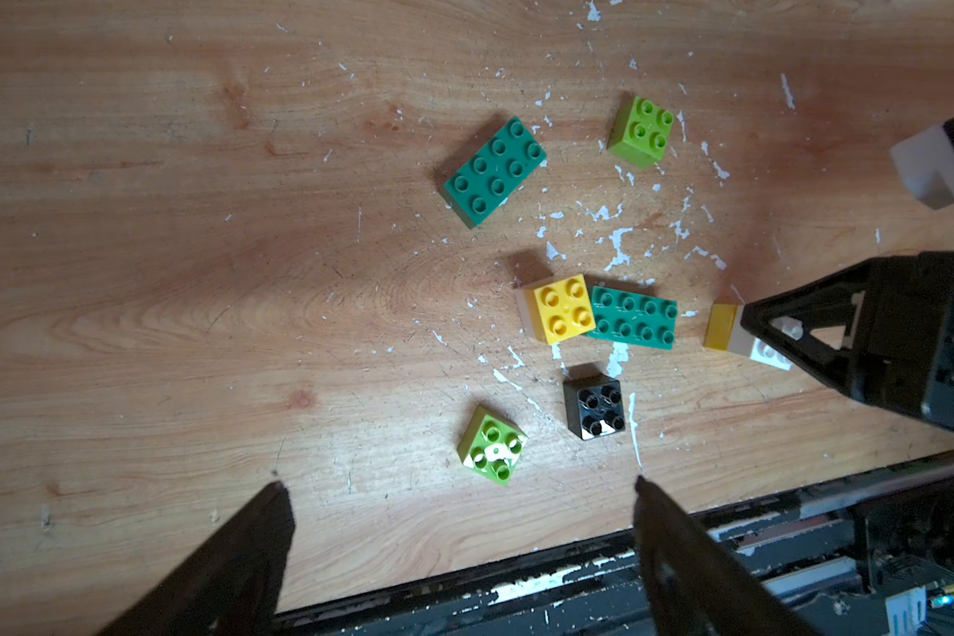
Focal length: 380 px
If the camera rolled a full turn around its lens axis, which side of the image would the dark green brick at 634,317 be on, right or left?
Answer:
right
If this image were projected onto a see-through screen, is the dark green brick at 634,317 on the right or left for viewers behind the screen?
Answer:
left
